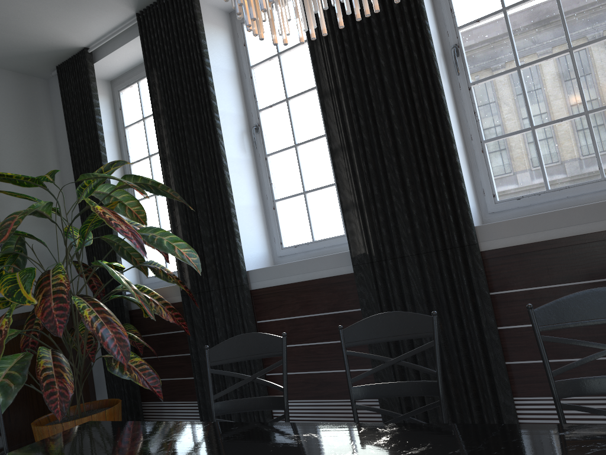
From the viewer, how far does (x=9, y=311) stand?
8.99 feet

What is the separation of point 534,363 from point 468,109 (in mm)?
1416

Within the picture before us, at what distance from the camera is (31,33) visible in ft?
13.3

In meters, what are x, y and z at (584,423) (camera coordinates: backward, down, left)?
(-2.42, 1.00, -1.30)

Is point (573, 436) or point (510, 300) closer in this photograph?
point (573, 436)

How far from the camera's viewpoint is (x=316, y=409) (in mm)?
3254

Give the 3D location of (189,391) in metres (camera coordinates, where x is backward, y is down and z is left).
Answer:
(-3.89, 1.37, 0.84)

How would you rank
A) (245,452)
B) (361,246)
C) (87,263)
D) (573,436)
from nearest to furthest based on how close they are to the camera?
1. (573,436)
2. (245,452)
3. (361,246)
4. (87,263)

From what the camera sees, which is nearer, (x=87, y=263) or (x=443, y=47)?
(x=443, y=47)

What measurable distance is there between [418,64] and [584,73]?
86cm

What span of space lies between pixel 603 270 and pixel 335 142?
1.52 meters

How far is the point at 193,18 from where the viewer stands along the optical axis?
12.1 feet

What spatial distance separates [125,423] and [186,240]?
183 cm

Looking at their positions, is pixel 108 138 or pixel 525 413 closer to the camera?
pixel 525 413

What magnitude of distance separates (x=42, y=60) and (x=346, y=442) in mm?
4335

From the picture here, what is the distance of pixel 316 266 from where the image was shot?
3.25 metres

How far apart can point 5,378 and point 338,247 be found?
6.82 feet

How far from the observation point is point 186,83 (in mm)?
3772

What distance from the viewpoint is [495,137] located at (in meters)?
2.98

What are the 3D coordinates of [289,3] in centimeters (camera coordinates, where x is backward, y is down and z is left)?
(-378, -146, 10)

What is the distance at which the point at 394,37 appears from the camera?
2.84 m

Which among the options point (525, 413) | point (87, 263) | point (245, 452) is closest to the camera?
point (245, 452)

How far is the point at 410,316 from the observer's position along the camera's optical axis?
1.85 m
